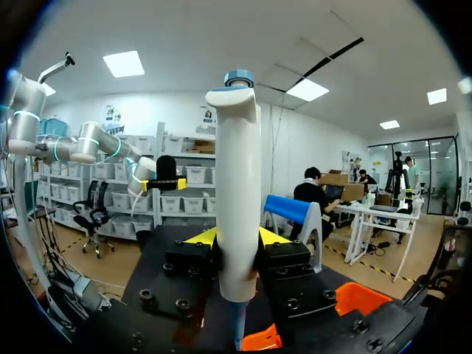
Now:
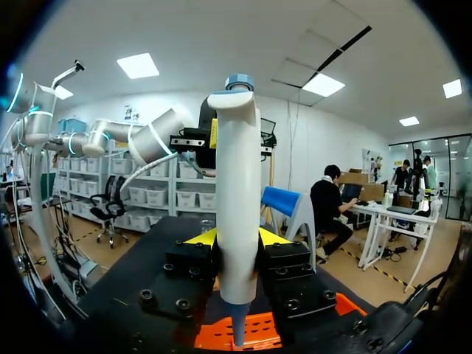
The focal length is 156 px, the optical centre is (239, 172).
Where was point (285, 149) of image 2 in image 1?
[267, 152]
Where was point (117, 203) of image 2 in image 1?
[101, 211]
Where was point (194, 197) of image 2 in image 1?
[178, 201]
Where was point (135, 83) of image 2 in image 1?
[118, 82]
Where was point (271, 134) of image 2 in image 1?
hidden
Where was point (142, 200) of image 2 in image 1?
[126, 206]
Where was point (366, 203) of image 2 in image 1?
[349, 203]
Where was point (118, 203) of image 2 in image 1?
[102, 210]
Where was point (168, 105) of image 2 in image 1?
[150, 106]
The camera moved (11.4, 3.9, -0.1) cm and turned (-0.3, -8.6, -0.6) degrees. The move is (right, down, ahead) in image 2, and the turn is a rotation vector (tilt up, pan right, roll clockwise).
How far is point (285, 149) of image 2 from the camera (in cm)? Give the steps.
Same point in image 1: (267, 152)
Lens distortion: small
With the camera's turn undone = (267, 152) rotated by (0.3, 8.6, 0.6) degrees = (292, 151)
Parallax in x = 292 − 285 = 7 px, too small to triangulate
Depth by eye ≈ 287.5 cm
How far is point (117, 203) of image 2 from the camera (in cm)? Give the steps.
Same point in image 1: (101, 211)
Lens distortion: too large to triangulate
Depth by eye ≈ 156.1 cm
